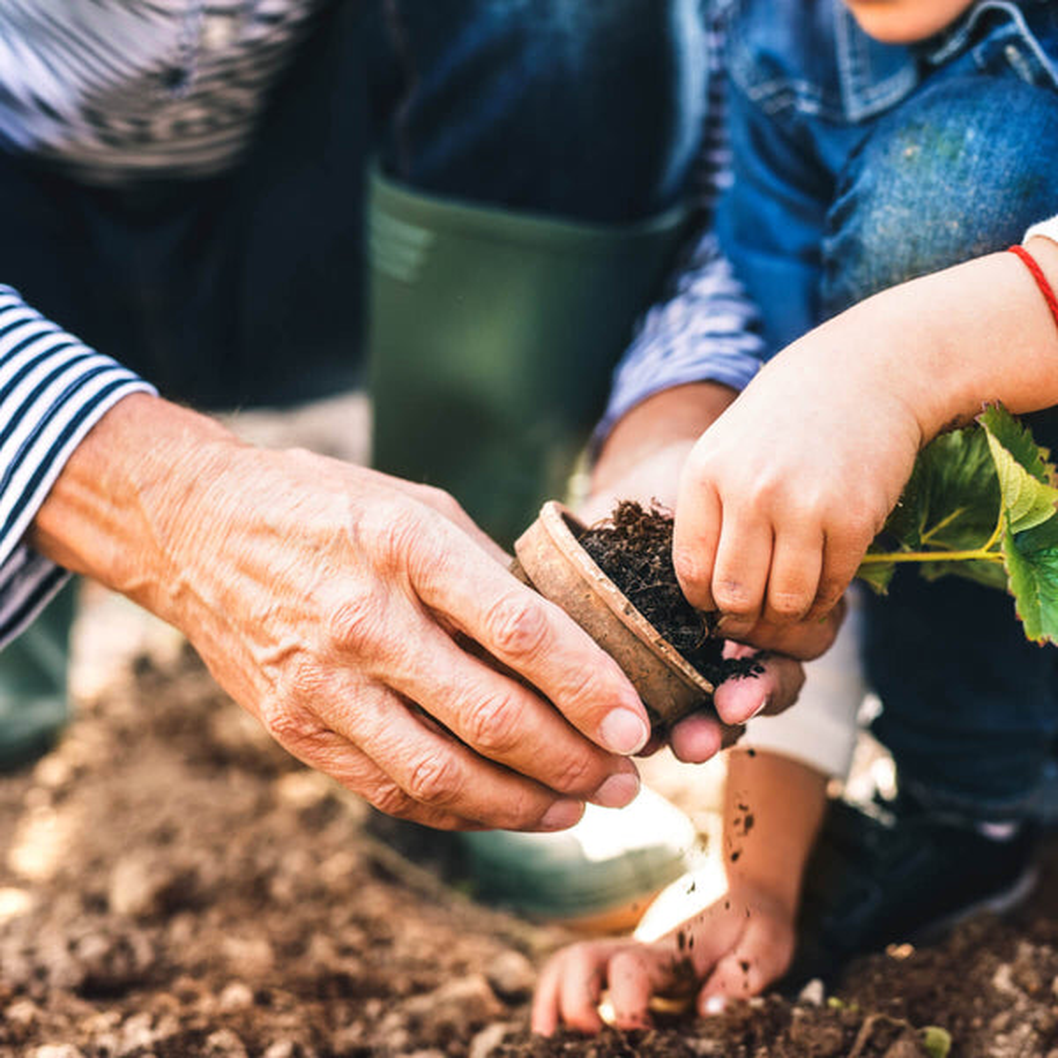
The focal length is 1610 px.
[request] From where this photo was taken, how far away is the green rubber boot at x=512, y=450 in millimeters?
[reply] Approximately 726mm
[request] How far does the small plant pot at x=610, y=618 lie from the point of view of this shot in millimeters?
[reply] Approximately 465mm
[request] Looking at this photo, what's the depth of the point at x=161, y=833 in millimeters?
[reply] Approximately 692mm
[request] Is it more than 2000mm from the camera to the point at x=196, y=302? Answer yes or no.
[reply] No
